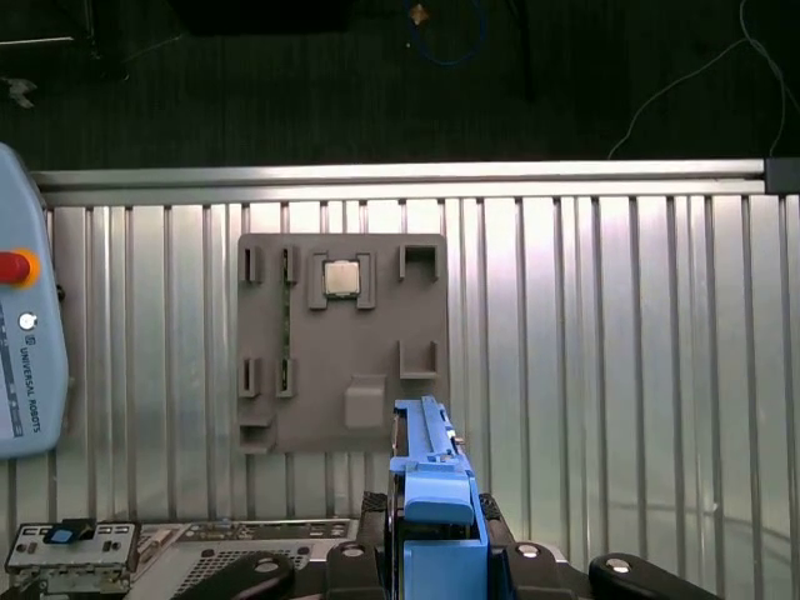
[request] To crop this photo so the teach pendant stays in but the processor chip seen at x=341, y=278 is cut off, which side should I trim from, right or left?
[reply] right
[request] If the processor chip seen at x=341, y=278 is nudged a bit to the right in the camera view, does the horizontal gap between it and the teach pendant shrink?
[reply] no
[request] After mirroring the image left-to-right, which would appear higher, the disk or the processor chip seen at x=341, y=278?
[reply] the processor chip
[request] If someone viewed this photo upside down, would the disk look lower than the processor chip seen at x=341, y=278 to them?
[reply] no
